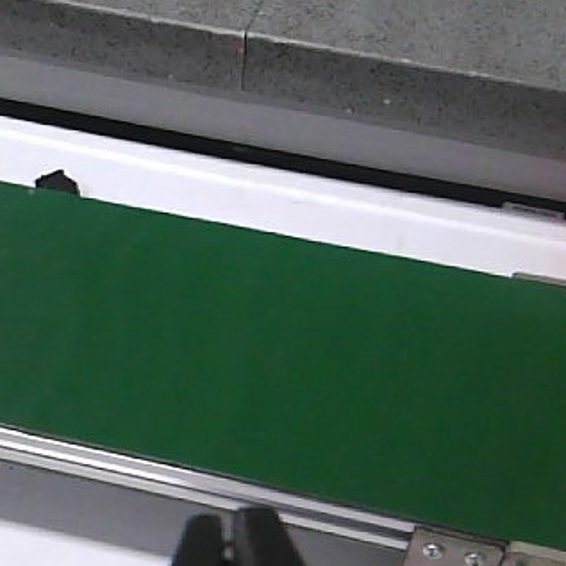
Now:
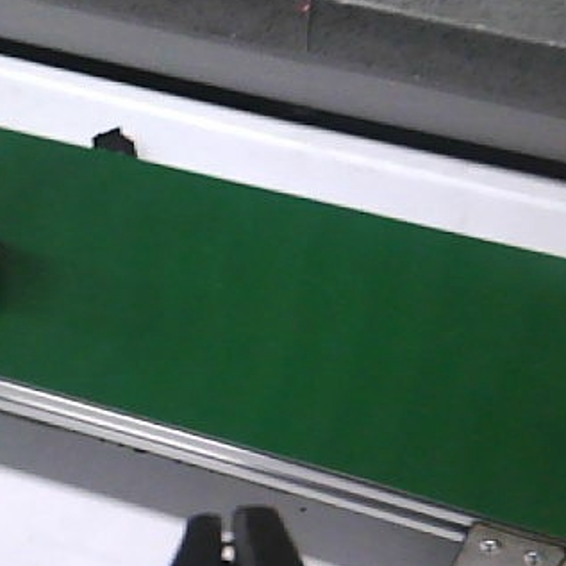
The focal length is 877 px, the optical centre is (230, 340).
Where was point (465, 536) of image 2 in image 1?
[408, 543]
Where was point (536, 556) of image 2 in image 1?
[476, 557]
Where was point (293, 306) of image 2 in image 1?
[234, 330]
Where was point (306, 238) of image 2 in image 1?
[245, 265]
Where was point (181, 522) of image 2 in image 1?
[133, 550]
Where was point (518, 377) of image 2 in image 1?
[453, 389]
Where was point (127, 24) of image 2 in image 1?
[66, 69]
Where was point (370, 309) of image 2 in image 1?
[309, 330]
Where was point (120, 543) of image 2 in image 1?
out of view
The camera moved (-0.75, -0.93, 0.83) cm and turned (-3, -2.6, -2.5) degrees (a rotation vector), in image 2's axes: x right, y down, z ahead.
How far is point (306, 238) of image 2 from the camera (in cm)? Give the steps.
Match in image 1: (245, 265)
Lens distortion: small
Corrected for the turn = (245, 265) rotated by (3, 2.6, 2.5) degrees = (289, 220)
Disparity in y = 220 - 238 = -18 px
Pixels from centre = 220 - 340 = -120 px
Depth = (focal length * move down - pixels from centre * move ahead) / disparity = (877 * (-0.93) - (-120) * 0.83) / (-18) = (-815.61 - (-99.6)) / (-18) = -716.01 / (-18) = 39.8 cm
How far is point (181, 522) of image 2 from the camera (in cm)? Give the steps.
Match in image 1: (133, 550)
Lens distortion: small
Corrected for the turn = (133, 550) rotated by (3, 2.6, 2.5) degrees = (166, 498)
Disparity in y = 498 - 522 = -24 px
Pixels from centre = 498 - 340 = 158 px
Depth = (focal length * move down - pixels from centre * move ahead) / disparity = (877 * (-0.93) - 158 * 0.83) / (-24) = (-815.61 - 131.14) / (-24) = -946.75 / (-24) = 39.4 cm
